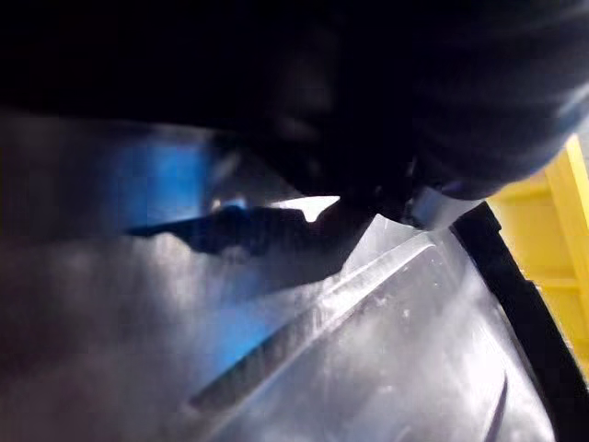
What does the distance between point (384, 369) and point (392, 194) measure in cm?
6.0

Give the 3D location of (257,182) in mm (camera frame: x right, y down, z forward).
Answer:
(-13, -17, 82)

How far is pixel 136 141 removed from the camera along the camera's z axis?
0.059 metres

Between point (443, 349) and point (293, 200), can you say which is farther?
point (443, 349)

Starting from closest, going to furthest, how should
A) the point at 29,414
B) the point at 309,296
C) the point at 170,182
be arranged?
the point at 29,414 → the point at 170,182 → the point at 309,296

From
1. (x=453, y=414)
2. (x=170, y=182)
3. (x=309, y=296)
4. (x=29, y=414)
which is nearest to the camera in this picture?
(x=29, y=414)

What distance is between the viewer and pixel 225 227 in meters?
0.069

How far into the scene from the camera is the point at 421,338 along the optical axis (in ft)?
0.406

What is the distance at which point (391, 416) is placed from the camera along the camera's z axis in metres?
0.094

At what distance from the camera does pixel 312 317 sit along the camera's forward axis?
82 mm

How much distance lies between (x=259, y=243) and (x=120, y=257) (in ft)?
0.106

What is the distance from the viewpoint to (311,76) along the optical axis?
0.073 metres

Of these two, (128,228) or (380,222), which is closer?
(128,228)

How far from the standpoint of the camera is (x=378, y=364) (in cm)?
9.8

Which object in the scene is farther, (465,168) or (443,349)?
(443,349)

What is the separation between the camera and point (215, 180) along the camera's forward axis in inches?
2.79

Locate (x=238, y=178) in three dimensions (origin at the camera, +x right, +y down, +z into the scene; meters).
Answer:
(-0.017, -0.017, 0.077)

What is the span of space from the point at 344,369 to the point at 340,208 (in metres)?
0.054

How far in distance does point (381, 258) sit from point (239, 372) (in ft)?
0.248

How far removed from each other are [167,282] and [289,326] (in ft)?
0.107

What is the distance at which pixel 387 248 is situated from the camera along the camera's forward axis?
123 millimetres

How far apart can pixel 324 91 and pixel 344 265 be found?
0.184 ft

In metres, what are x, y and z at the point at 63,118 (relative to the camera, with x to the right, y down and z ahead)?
(-0.043, -0.022, 0.050)
